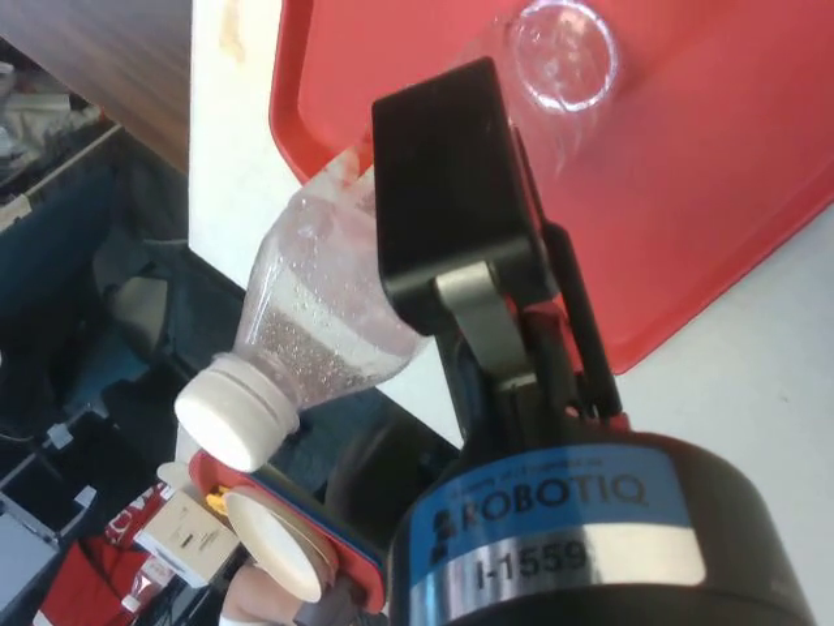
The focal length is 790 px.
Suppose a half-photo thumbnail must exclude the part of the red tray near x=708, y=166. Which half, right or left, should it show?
left

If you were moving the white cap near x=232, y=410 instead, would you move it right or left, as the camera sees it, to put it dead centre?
right

